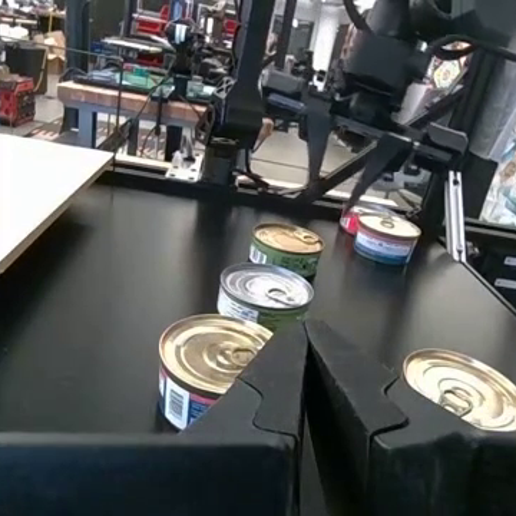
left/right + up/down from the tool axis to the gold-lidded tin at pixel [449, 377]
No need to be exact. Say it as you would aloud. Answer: Five inches right; five inches down
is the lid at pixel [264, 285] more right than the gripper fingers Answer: No
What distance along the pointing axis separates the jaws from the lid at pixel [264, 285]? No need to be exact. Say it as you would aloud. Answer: Eleven inches
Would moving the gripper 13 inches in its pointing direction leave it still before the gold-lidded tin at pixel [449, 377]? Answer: No
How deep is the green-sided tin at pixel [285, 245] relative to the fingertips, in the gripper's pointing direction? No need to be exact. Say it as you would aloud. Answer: Sixteen inches
